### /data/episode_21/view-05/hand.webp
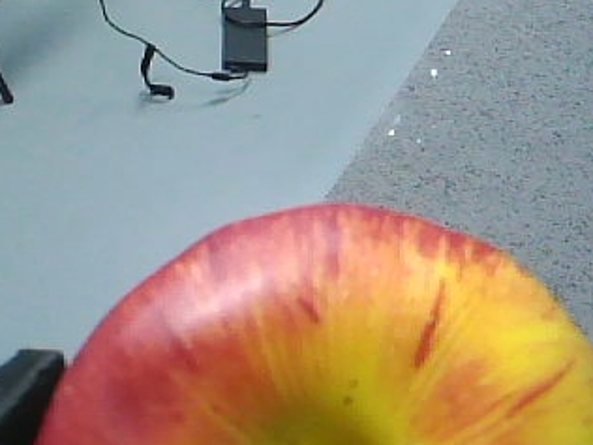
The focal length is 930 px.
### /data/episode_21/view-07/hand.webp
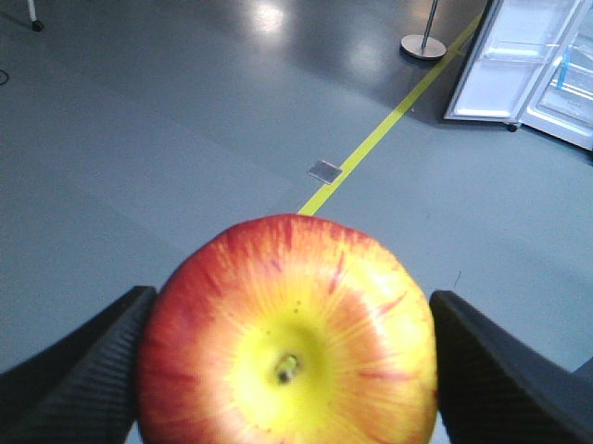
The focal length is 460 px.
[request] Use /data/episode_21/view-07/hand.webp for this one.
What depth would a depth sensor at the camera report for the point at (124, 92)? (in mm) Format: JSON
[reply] {"answer_mm": 2198}
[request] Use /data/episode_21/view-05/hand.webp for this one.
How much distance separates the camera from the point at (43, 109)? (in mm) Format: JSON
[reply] {"answer_mm": 1943}
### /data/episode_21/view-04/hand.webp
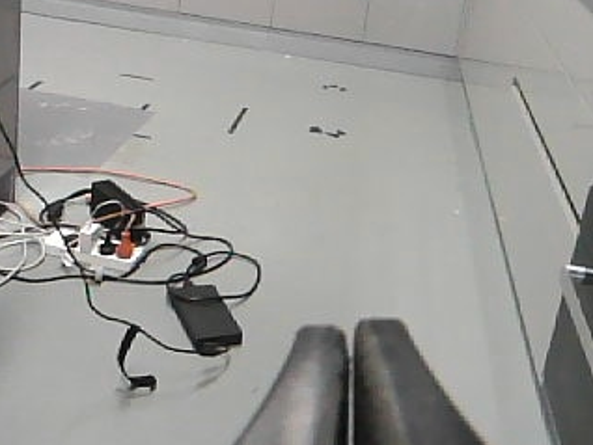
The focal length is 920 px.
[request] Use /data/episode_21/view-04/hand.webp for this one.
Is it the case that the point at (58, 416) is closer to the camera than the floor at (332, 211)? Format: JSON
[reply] {"answer": true}
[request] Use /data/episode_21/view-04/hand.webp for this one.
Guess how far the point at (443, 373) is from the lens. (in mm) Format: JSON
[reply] {"answer_mm": 1863}
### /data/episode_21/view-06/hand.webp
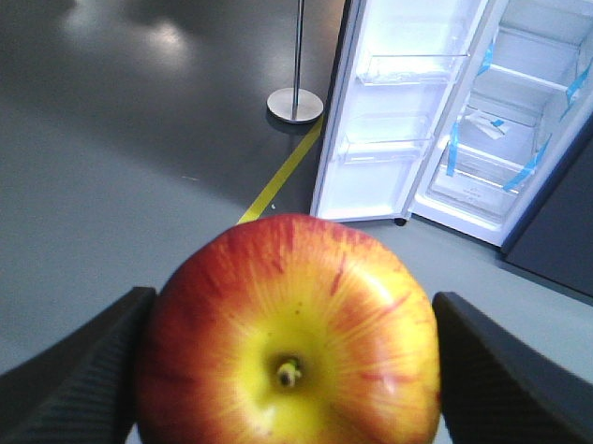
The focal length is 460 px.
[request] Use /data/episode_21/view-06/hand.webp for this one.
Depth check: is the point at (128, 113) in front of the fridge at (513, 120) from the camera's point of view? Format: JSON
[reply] {"answer": false}
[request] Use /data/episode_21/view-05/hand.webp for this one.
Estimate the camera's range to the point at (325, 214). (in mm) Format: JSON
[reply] {"answer_mm": 110}
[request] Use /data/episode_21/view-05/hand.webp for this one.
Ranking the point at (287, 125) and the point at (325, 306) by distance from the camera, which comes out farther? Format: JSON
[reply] {"answer": "point at (287, 125)"}
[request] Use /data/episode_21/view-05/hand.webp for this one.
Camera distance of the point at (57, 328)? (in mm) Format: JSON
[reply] {"answer_mm": 1601}
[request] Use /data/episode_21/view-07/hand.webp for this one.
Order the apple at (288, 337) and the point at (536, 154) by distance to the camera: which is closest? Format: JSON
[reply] {"answer": "apple at (288, 337)"}
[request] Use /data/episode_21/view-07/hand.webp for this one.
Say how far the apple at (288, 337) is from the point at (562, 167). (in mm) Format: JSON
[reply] {"answer_mm": 2357}
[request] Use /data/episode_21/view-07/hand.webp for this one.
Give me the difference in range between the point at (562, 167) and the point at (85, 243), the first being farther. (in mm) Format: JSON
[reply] {"answer_mm": 536}
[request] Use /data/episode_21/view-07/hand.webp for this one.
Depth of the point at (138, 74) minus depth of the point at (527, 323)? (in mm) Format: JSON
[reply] {"answer_mm": 803}
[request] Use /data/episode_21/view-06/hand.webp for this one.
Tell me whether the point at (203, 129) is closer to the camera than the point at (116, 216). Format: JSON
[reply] {"answer": false}
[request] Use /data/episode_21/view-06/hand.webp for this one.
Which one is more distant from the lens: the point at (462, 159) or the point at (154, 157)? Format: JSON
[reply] {"answer": "point at (154, 157)"}
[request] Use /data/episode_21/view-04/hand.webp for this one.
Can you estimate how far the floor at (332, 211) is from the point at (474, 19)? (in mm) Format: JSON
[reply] {"answer_mm": 1403}
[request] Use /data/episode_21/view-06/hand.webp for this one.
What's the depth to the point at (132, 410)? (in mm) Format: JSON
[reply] {"answer_mm": 103}
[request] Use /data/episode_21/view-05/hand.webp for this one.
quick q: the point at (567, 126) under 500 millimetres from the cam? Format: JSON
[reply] {"answer": false}
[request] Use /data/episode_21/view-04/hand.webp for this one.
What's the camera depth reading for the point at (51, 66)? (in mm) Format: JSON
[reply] {"answer_mm": 3349}
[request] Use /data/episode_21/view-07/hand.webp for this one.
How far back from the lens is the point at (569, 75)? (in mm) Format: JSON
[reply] {"answer_mm": 2106}
